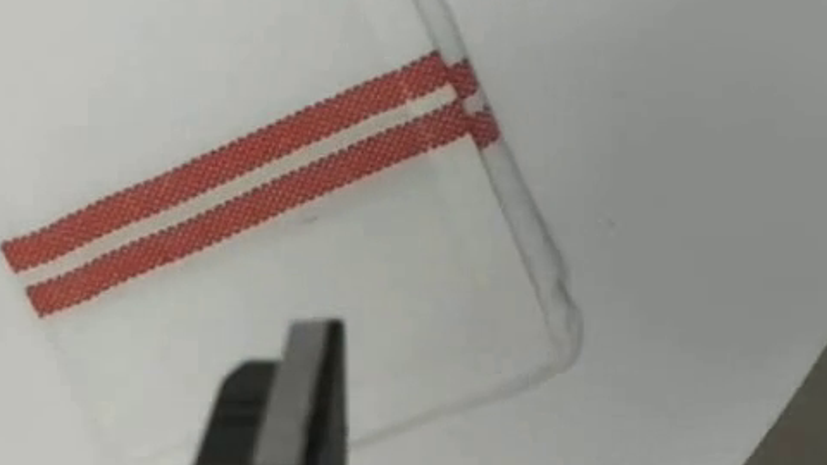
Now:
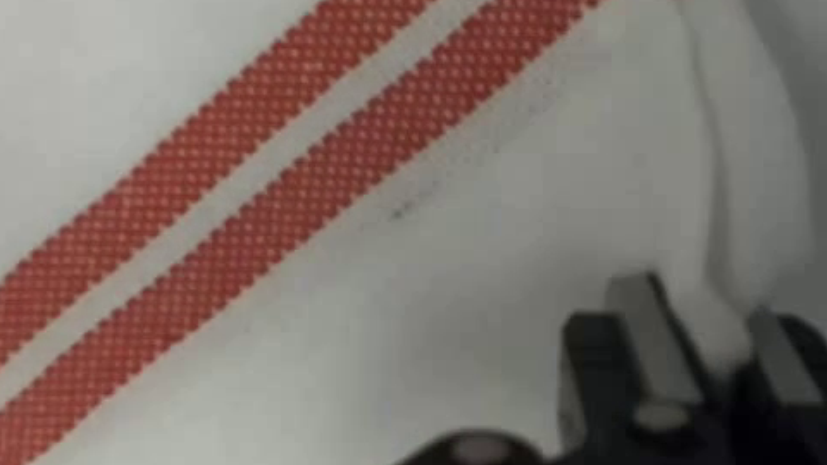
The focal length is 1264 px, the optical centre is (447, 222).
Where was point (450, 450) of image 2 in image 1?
on the gripper
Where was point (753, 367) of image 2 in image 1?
on the gripper
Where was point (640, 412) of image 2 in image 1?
on the gripper
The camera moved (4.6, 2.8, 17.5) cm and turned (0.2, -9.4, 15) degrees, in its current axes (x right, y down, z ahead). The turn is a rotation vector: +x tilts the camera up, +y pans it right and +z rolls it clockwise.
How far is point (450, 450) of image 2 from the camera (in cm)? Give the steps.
In image 1: it moves with the camera, so can't triangulate
Depth ≈ 12.1 cm
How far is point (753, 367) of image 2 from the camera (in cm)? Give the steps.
In image 1: it moves with the camera, so can't triangulate
Depth ≈ 14.7 cm
